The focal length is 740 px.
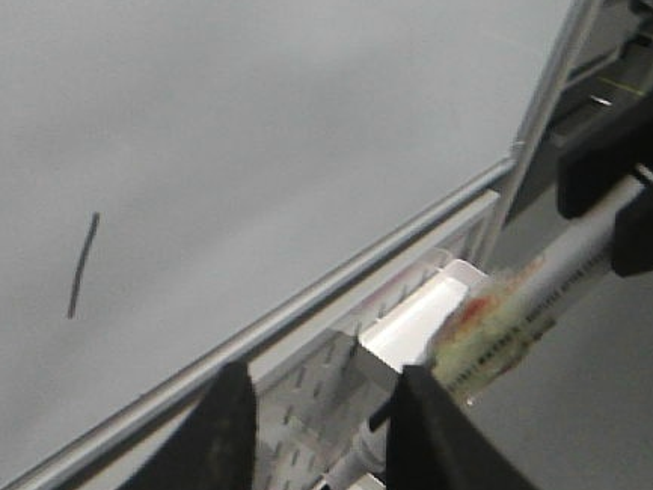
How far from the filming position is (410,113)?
18.55 inches

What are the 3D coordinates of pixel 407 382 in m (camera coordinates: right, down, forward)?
(0.011, 0.019, 0.105)

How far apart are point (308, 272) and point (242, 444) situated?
367mm

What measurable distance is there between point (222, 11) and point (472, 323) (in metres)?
0.152

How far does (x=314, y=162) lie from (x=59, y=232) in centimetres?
16.3

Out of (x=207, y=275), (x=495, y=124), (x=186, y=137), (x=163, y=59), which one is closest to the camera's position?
(x=163, y=59)

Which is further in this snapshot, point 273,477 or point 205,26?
point 273,477

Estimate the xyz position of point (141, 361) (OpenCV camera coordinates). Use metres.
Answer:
(-0.087, 0.054, 0.353)

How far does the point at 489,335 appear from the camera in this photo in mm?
197

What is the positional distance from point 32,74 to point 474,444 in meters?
0.183

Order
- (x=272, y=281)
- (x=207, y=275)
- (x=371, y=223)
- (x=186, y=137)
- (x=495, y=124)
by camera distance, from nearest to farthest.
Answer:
1. (x=186, y=137)
2. (x=207, y=275)
3. (x=272, y=281)
4. (x=371, y=223)
5. (x=495, y=124)

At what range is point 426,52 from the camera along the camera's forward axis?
1.452ft

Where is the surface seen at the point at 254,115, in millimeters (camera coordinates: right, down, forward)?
(-32, -57, 327)

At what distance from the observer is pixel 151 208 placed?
11.79 inches

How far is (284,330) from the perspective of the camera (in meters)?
0.500

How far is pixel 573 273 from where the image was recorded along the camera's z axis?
0.612ft

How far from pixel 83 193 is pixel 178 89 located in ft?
0.171

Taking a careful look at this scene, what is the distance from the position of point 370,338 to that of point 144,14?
17.26 inches

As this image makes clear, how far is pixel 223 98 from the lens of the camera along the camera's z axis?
302 millimetres

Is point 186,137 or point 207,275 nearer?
point 186,137

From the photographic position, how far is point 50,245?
26.3cm

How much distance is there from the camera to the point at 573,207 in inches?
7.77
